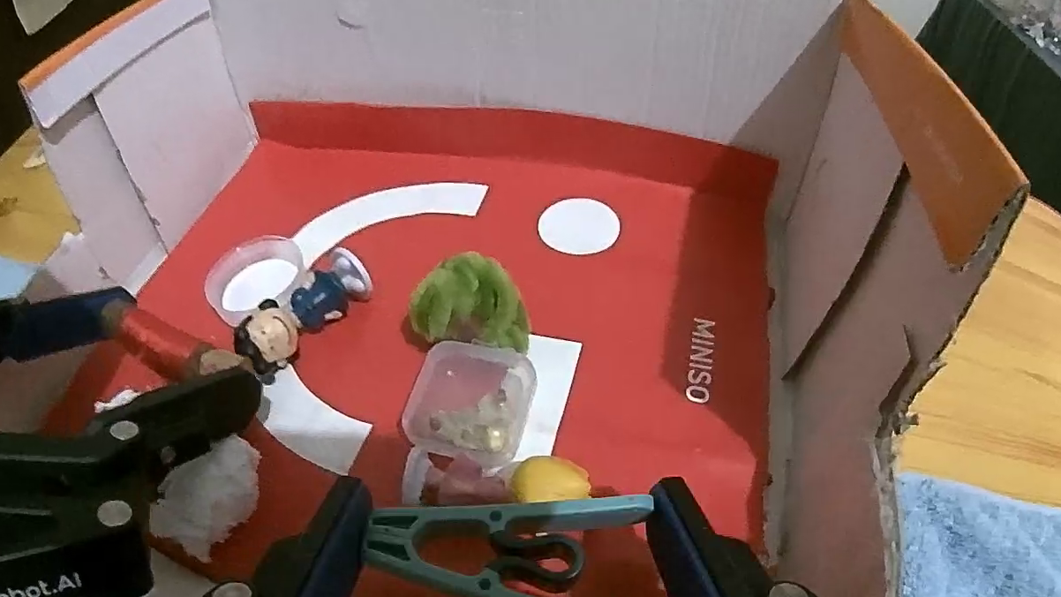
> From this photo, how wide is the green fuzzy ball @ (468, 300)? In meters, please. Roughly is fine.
Around 0.03 meters across.
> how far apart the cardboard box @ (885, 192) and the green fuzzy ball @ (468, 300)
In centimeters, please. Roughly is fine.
~12 centimeters
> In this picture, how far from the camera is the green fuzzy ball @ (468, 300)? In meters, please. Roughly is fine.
Roughly 0.16 meters.
